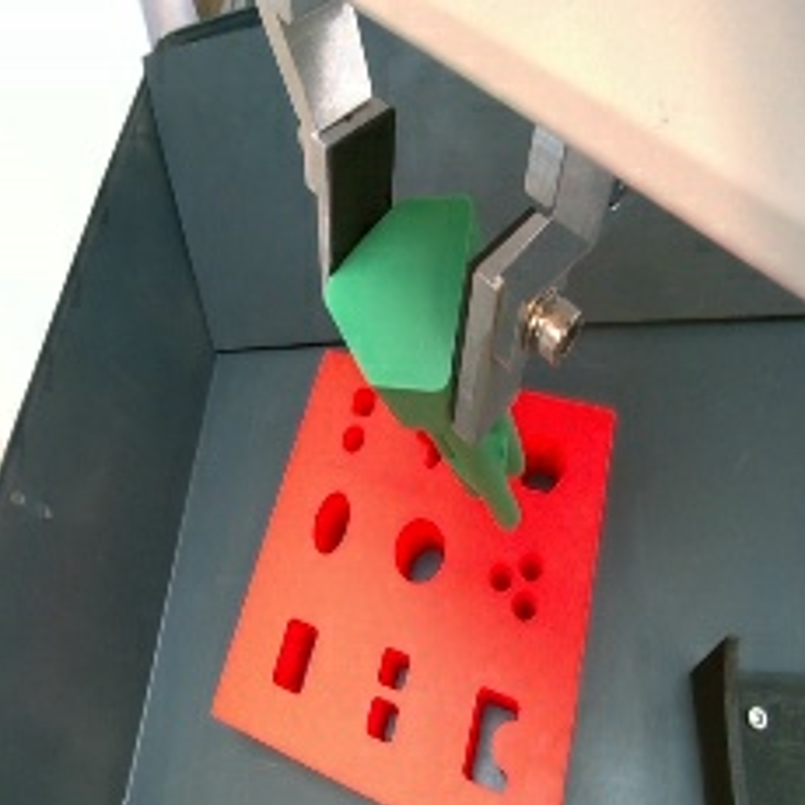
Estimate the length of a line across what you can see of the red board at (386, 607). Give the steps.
Physical size ≈ 22.8 cm
Edges: (253, 580), (582, 648)
Size in pixels = √((582 − 253)² + (648 − 580)²) = 336 px
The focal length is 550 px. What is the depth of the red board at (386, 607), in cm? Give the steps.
Distance from the camera = focal length × physical size ÷ size in pixels = 550 × 22.8 ÷ 336 = 37.3 cm
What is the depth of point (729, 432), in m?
0.41
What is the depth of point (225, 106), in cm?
48.0
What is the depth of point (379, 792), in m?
0.33
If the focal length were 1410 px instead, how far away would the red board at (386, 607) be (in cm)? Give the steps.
Distance from the camera = focal length × physical size ÷ size in pixels = 1410 × 22.8 ÷ 336 = 95.7 cm
